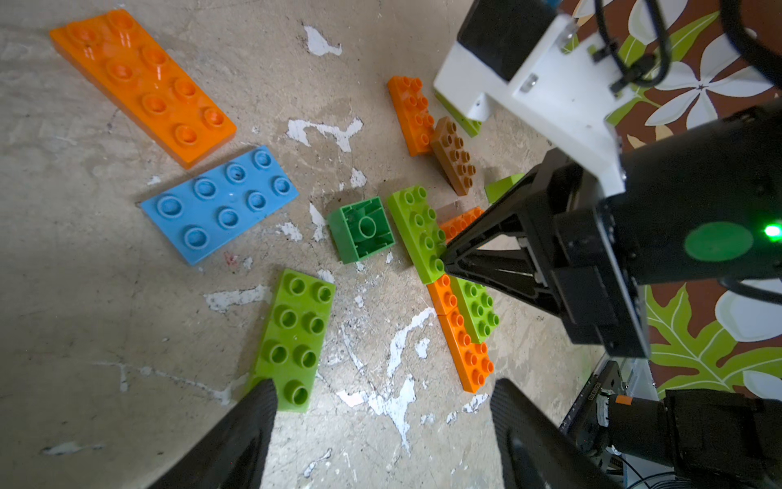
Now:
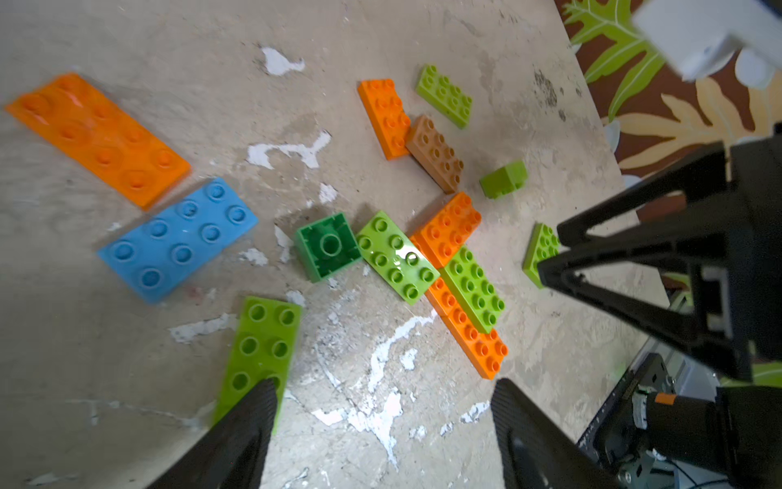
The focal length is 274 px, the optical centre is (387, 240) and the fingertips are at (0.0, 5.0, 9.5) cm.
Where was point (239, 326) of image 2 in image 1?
[276, 299]
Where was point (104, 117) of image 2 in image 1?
[154, 62]
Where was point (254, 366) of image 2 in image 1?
[291, 340]
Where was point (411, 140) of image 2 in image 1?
[436, 139]
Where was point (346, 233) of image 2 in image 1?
[380, 218]
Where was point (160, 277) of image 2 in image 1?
[207, 239]
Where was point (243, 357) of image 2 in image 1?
[282, 330]
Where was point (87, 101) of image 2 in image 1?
[137, 42]
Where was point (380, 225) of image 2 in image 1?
[409, 215]
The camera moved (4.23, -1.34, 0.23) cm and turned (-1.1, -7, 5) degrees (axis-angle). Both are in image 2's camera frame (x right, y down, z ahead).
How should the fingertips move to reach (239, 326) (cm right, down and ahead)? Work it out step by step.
In image 1: (276, 299)
Lens distortion: small
Without the rotation = (276, 299) rotated by (1.1, 7, -5) degrees = (319, 299)
Shift in x = 319 - 239 = 80 px
Pixels from centre = 319 - 387 = -68 px
Depth = (focal length * move right - pixels from centre * move ahead) / shift = (274 * 4.23 - (-68) * 0.23) / 80 = (1159.02 - (-15.64)) / 80 = 1174.66 / 80 = 14.7 cm
Right of the camera ~ -7.9 cm
Down from the camera ~ 4.4 cm
Offset = (right, down, depth) - fingertips = (-7.9, 4.4, 14.7) - (0.0, 5.0, 9.5) = (-7.9, -0.6, 5.2) cm
Would closing now pinch that exact spot? no
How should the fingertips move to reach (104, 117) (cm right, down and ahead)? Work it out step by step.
In image 1: (154, 62)
Lens distortion: small
Without the rotation = (154, 62) rotated by (1.1, 7, -5) degrees = (191, 89)
Shift in x = 191 - 104 = 87 px
Pixels from centre = 191 - 387 = -196 px
Depth = (focal length * move right - pixels from centre * move ahead) / shift = (274 * 4.23 - (-196) * 0.23) / 87 = (1159.02 - (-45.08)) / 87 = 1204.1 / 87 = 13.8 cm
Right of the camera ~ -14.3 cm
Down from the camera ~ -5.9 cm
Offset = (right, down, depth) - fingertips = (-14.3, -5.9, 13.8) - (0.0, 5.0, 9.5) = (-14.3, -10.9, 4.3) cm
Would closing now pinch that exact spot? no
